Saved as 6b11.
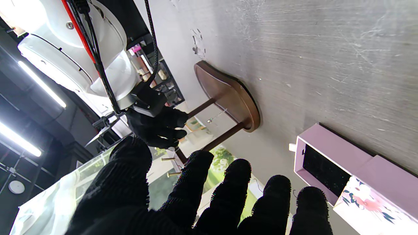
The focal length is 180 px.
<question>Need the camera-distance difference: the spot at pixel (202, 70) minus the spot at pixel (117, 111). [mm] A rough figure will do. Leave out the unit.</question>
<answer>137</answer>
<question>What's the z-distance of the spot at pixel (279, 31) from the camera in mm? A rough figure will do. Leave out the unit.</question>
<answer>189</answer>
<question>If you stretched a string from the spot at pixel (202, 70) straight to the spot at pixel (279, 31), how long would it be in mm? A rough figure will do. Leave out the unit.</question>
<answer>245</answer>
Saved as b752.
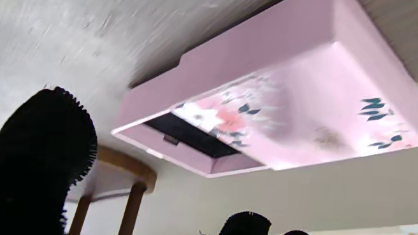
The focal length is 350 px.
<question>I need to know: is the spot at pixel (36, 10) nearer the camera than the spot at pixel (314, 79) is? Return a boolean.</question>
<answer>False</answer>
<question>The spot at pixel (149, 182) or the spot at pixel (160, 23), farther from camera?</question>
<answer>spot at pixel (149, 182)</answer>
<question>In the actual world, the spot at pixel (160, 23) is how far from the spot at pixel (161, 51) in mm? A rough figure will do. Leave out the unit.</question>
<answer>24</answer>
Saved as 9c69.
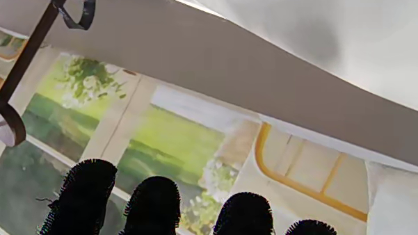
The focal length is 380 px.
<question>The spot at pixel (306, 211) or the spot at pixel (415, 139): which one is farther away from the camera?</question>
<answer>spot at pixel (306, 211)</answer>
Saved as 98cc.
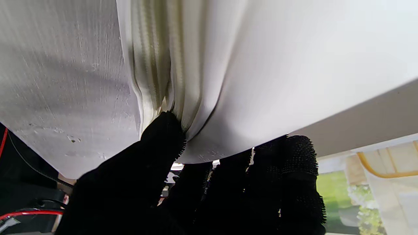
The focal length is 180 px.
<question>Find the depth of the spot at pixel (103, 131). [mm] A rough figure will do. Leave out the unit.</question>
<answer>310</answer>
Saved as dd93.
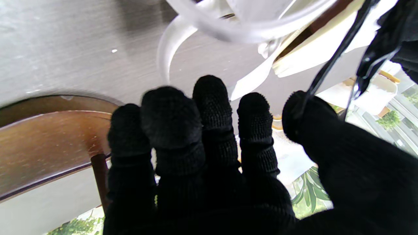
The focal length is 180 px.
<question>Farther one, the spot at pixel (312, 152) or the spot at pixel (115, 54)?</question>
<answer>spot at pixel (115, 54)</answer>
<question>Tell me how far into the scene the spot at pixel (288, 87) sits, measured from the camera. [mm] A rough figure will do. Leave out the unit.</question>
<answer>394</answer>
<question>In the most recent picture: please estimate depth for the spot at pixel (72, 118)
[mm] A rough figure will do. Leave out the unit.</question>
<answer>143</answer>
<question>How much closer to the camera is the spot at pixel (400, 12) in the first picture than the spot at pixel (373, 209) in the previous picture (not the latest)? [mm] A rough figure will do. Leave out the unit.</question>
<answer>350</answer>
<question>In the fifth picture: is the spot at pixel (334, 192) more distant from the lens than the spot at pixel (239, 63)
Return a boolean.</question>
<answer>False</answer>
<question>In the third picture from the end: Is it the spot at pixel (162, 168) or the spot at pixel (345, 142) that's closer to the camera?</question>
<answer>spot at pixel (345, 142)</answer>
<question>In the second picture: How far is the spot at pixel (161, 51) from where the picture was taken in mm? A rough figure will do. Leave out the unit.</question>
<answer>194</answer>
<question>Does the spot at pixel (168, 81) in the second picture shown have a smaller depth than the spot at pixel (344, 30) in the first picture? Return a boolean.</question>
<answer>False</answer>
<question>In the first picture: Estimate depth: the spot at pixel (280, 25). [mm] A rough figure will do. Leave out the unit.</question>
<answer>185</answer>
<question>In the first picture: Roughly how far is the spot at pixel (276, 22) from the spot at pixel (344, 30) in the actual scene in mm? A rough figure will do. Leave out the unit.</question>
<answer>67</answer>
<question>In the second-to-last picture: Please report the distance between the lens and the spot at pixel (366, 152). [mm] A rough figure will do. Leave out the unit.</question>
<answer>482</answer>
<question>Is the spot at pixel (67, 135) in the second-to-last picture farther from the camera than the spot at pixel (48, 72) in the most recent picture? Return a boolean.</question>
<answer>True</answer>
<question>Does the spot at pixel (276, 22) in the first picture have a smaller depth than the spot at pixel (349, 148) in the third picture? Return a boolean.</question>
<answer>True</answer>
